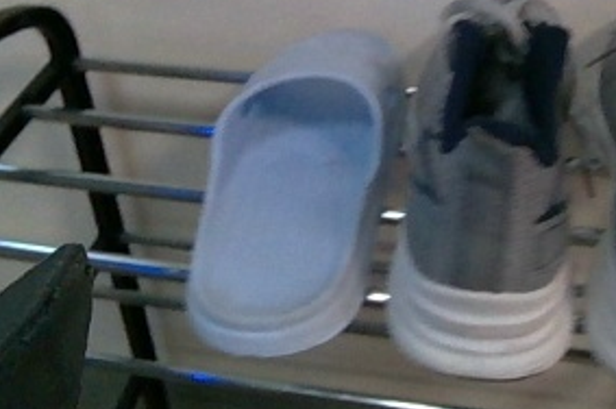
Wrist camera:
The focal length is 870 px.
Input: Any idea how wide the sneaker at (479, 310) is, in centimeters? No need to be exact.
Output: 7 centimeters
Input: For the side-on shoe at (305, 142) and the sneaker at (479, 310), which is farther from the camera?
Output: the side-on shoe
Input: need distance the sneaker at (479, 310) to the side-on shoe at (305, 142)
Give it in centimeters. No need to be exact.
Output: 14 centimeters
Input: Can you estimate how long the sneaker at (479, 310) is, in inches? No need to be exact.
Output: 7 inches
